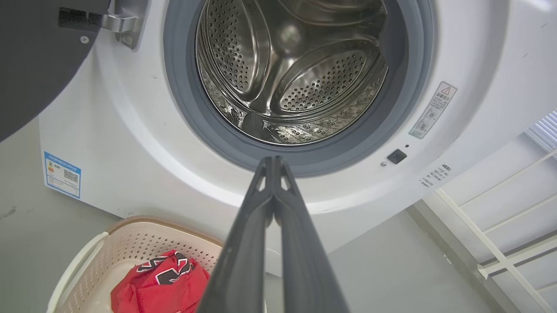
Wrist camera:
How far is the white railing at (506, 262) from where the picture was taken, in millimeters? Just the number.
1357
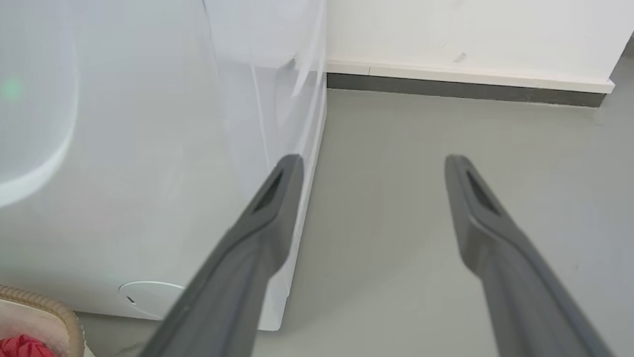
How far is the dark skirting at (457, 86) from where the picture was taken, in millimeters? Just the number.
824
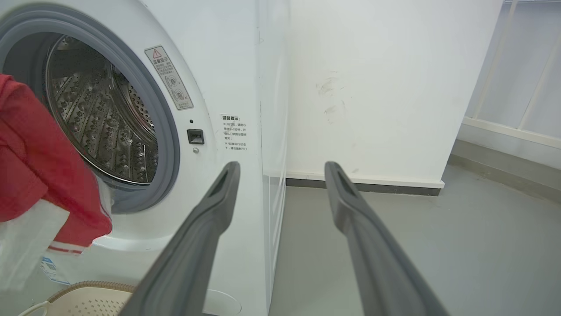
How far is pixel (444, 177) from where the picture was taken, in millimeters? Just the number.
1079
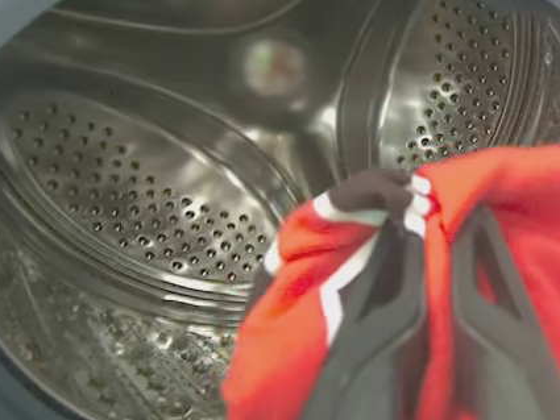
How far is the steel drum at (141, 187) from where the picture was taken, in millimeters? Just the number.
659
